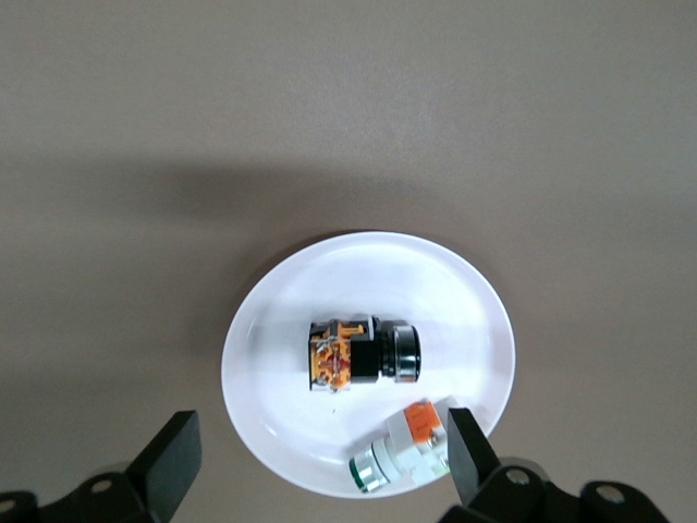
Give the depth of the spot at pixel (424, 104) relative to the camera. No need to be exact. roughly 10 inches
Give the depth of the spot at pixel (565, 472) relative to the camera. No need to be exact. roughly 13 inches
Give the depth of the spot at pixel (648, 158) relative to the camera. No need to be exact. roughly 10 inches
